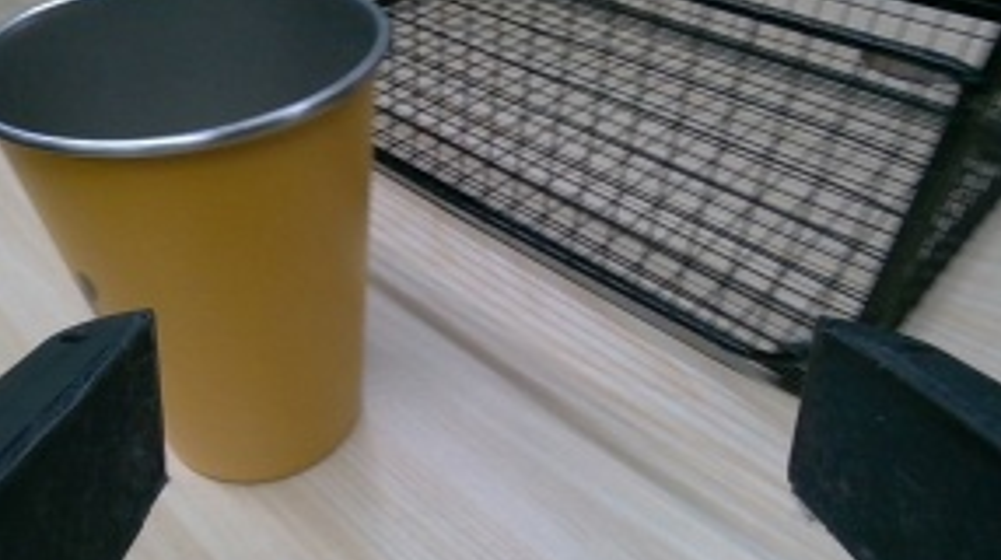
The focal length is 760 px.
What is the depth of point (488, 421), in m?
0.22
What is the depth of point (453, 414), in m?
0.22
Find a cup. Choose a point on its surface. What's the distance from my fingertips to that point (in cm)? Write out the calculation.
Where the fingertips would meet: pixel (461, 334), depth ~ 11.2 cm
Cup: pixel (194, 215), depth ~ 13.8 cm
Forward = object depth - fingertip depth = 13.8 - 11.2 = 2.6 cm
Right of the fingertips ~ -4.6 cm
Down from the fingertips ~ -2.0 cm
Total distance = sqrt(forward**2 + right**2 + down**2) = sqrt(2.6**2 + (-4.6)**2 + (-2.0)**2) = 5.6 cm
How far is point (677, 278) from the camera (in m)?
0.26
